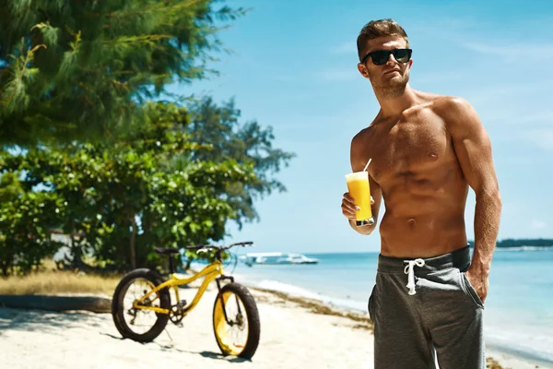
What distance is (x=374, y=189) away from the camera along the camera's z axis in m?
3.21

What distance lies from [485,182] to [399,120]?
533mm

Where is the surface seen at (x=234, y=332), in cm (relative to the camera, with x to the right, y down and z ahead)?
(-50, 175, 780)

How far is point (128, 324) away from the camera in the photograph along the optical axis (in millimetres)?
8586

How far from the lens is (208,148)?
19141mm

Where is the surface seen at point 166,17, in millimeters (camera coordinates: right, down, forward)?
(-1770, -2689, 10602)

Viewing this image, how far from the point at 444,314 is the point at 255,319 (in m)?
4.79

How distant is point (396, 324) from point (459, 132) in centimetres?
91

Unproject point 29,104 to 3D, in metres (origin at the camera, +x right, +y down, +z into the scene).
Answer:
(-3.55, -1.14, 9.46)

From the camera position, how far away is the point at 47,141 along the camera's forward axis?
10703 millimetres

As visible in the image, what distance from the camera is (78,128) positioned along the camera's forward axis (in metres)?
10.3

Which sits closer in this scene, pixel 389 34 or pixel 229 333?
pixel 389 34

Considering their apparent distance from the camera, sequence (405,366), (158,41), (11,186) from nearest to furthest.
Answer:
1. (405,366)
2. (158,41)
3. (11,186)

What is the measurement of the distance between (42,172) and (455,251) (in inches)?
584

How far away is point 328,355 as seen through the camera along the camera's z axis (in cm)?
838

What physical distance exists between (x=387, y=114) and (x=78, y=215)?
13640 millimetres

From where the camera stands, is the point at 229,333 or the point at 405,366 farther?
the point at 229,333

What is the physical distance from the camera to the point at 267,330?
1021cm

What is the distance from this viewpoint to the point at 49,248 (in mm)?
16328

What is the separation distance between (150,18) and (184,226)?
24.8ft

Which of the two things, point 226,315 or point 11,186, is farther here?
point 11,186

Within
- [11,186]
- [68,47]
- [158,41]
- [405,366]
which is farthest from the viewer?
[11,186]

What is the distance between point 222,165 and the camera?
1709 cm
